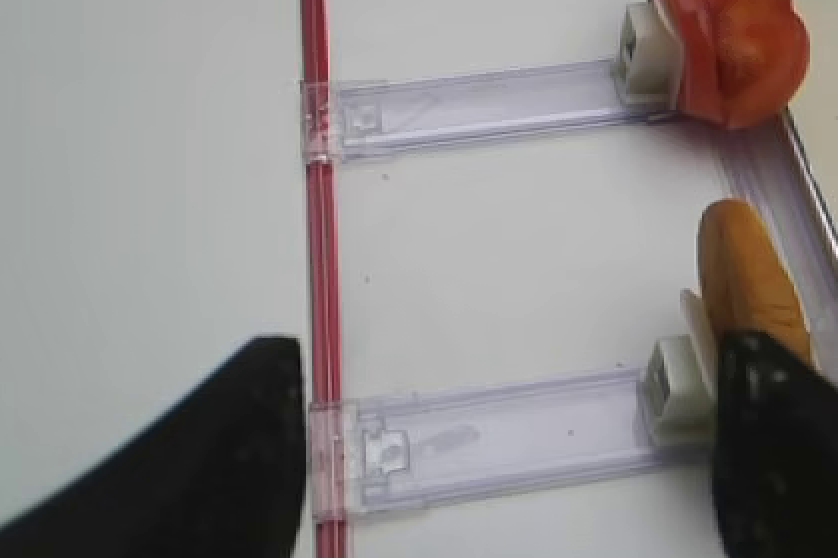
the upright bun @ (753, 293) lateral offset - 6.6 cm to the right
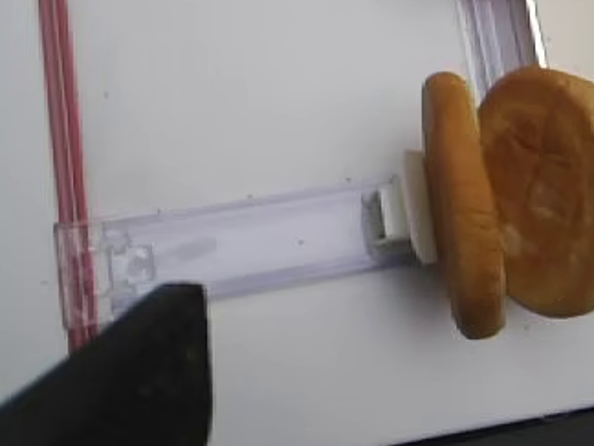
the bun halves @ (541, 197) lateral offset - 4.2 cm to the right
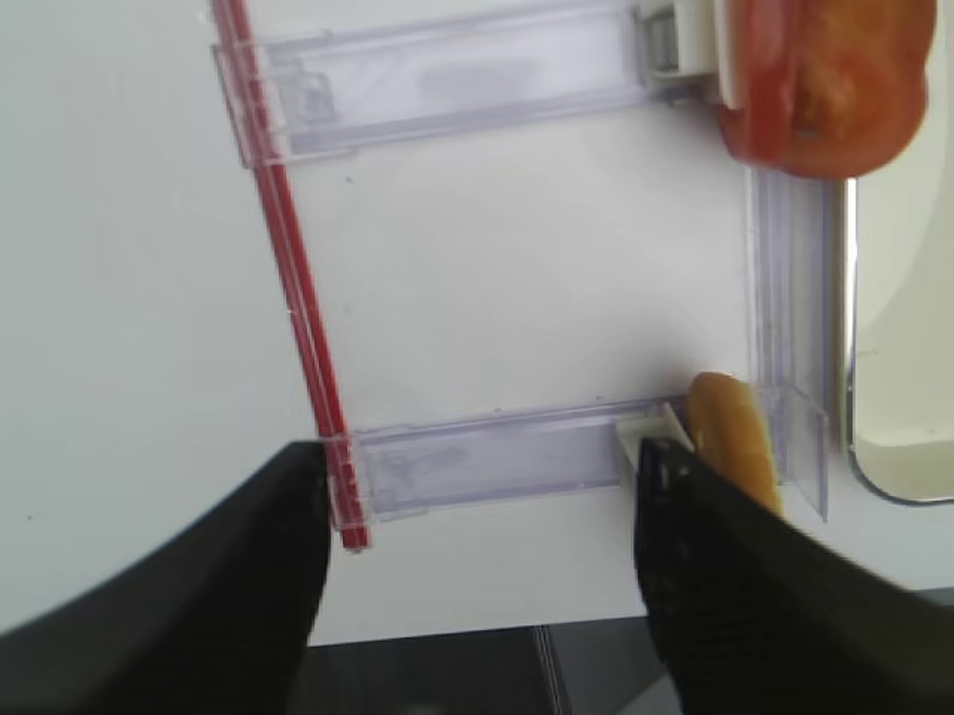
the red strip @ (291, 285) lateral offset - 6.7 cm to the left
